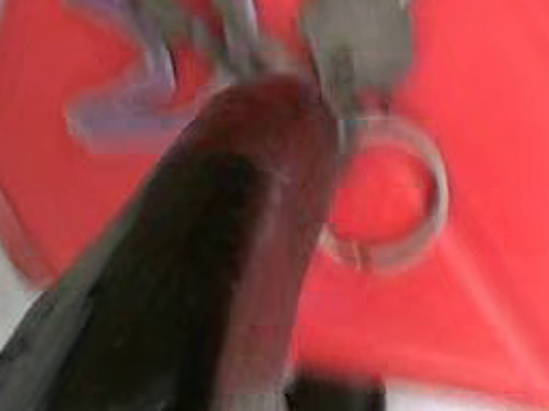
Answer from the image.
Input: Taking depth into account, what's the distance between the keys located at [361, 11] and the point at [294, 88]?
(A) 17.3 cm
(B) 10.0 cm
Output: B
Input: From the point at [417, 153], how far is the purple charm located at [159, 31]?
(A) 6.5 cm
(B) 13.1 cm
Output: A
Input: How far away does the keys located at [361, 11] sit from the point where this was shot?
(A) 19.2 cm
(B) 9.9 cm
(C) 72.7 cm
(D) 37.4 cm
Output: A
Input: The point at [417, 153] is how far from the camera?
(A) 10.5 cm
(B) 2.9 cm
(C) 5.5 cm
(D) 19.9 cm
Output: D
Input: Could you estimate how far the purple charm located at [159, 31] is from the camera?
(A) 87.7 cm
(B) 41.7 cm
(C) 19.8 cm
(D) 9.4 cm
Output: C
